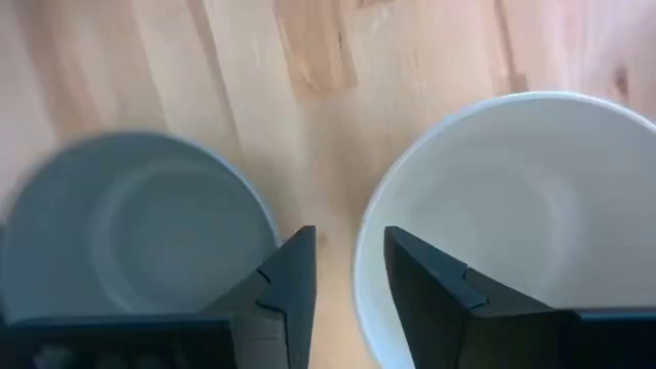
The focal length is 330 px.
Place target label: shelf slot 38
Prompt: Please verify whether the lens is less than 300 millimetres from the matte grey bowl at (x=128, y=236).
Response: yes

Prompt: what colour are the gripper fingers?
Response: Black or very dark grey

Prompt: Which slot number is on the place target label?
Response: The label gives slot 38.

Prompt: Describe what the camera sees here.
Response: Two round, open containers sit side by side on a wooden surface, a darker grey one on the left and a pale one on the right. Both look empty. Two dark gripper fingers come in from the bottom of the frame.

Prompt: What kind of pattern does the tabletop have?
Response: It has a wood-grain pattern of light and darker brown strips with a few dark streaks.

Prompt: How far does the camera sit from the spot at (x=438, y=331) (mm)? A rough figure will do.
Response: 71

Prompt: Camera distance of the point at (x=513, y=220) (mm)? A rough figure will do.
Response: 227

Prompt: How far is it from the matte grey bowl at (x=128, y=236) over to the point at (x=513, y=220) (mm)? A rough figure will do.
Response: 268

